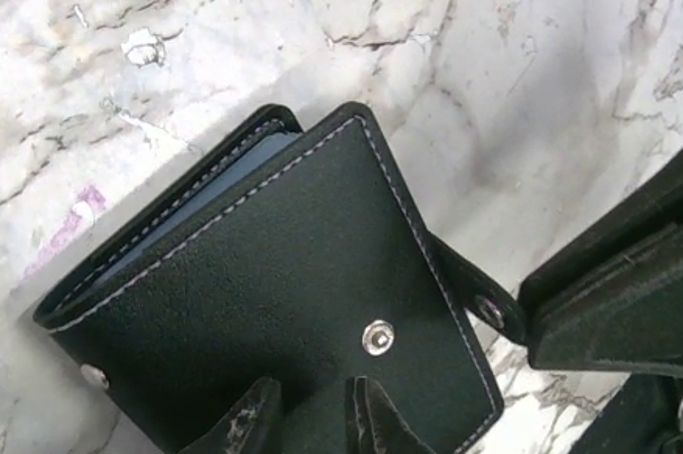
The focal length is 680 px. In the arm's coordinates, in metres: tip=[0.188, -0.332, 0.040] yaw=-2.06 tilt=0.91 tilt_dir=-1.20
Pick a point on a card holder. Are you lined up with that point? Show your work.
Card holder: at (282, 277)
Where the gripper would land if lowered straight down: (250, 364)
Error right in the image ≈ -0.003 m
Error up in the image ≈ 0.025 m
Image right, in the arm's axes = (cos(yaw), sin(yaw)) = (cos(-2.06), sin(-2.06)) = (-0.470, -0.883)
Image up, in the arm's axes = (-sin(yaw), cos(yaw)) = (0.883, -0.470)
Move = error right · image right + error up · image up = -0.003 · (-0.470, -0.883) + 0.025 · (0.883, -0.470) = (0.023, -0.009) m
New position = tip + move = (0.188, -0.332) + (0.023, -0.009) = (0.211, -0.341) m
Distance to move = √(0.023² + (-0.009)²) = 0.025 m
Lined up (within 0.02 m)? 0.025 ≥ 0.02, so no
